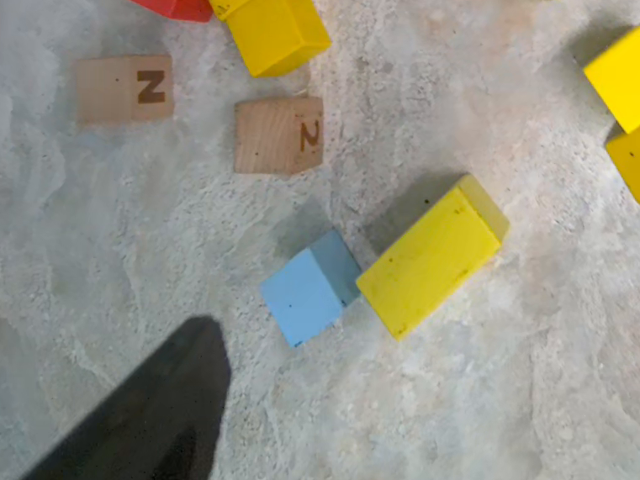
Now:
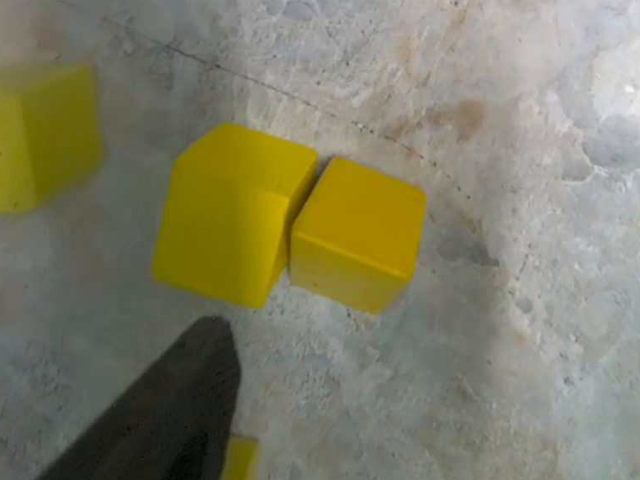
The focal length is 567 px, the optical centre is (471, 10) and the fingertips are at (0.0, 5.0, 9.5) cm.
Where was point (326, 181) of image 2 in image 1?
out of view
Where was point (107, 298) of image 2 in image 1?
[491, 72]
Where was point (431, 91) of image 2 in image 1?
out of view
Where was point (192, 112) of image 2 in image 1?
[621, 8]
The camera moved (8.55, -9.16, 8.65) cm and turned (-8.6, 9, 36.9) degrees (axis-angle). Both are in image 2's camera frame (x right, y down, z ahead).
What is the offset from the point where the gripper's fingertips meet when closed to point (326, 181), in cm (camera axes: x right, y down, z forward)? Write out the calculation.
In image 1: out of view, so can't triangulate
Depth by eye ≈ 15.2 cm
Right of the camera ≈ -3.9 cm
Down from the camera ≈ 4.3 cm
From the fingertips = (right, down, depth) - fingertips = (-3.9, 4.3, 15.2) - (0.0, 5.0, 9.5) = (-3.9, -0.7, 5.7) cm
Would closing now pinch that exact spot? no
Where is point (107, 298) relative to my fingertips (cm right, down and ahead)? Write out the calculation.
In image 1: (491, 72)
Lens distortion: small
Corrected for the turn = (491, 72) rotated by (8.6, -9, -36.9) degrees = (414, -4)
Disparity in x = 414 - 107 = 307 px
Pixels from centre = 414 - 471 = -57 px
Depth = (focal length · move right - pixels from centre · move ahead) / disparity = (567 · 8.55 - (-57) · 8.65) / 307 = (4847.85 - (-493.05)) / 307 = 5340.9 / 307 = 17.4 cm
Right of the camera ≈ -11.2 cm
Down from the camera ≈ 8.3 cm
From the fingertips = (right, down, depth) - fingertips = (-11.2, 8.3, 17.4) - (0.0, 5.0, 9.5) = (-11.2, 3.3, 7.9) cm
Would closing now pinch that exact spot? no
